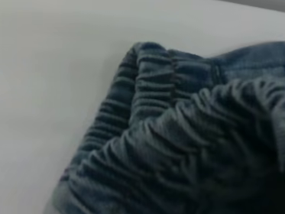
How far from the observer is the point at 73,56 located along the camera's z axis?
0.709 feet

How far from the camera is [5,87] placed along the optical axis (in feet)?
0.641

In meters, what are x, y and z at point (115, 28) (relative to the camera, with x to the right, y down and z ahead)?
(-0.014, -0.039, 0.234)

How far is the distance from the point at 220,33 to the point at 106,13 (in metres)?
0.063

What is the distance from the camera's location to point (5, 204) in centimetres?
16.6

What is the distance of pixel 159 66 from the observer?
0.208 meters

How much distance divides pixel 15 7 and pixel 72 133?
75mm

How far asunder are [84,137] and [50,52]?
1.95 inches

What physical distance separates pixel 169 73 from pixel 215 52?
4.6cm

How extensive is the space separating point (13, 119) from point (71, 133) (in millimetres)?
24

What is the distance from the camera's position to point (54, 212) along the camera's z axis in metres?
0.169

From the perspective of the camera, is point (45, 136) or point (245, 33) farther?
point (245, 33)

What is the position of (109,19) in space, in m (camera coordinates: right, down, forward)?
(-0.017, -0.045, 0.237)

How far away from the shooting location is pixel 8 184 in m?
0.170

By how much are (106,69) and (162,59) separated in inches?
1.05

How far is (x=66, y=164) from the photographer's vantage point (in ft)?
0.595

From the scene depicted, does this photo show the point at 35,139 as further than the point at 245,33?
No

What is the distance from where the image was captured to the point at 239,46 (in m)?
0.252

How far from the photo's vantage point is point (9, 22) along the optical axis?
0.218 meters

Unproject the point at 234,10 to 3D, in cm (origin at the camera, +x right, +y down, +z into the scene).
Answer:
(5.3, -5.6, 27.0)
